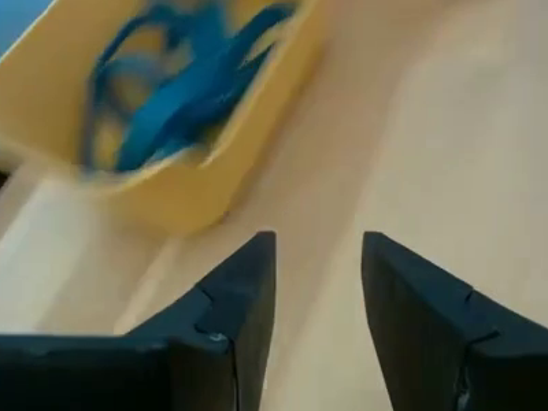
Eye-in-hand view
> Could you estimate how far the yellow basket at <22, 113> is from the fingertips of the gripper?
approximately 213 mm
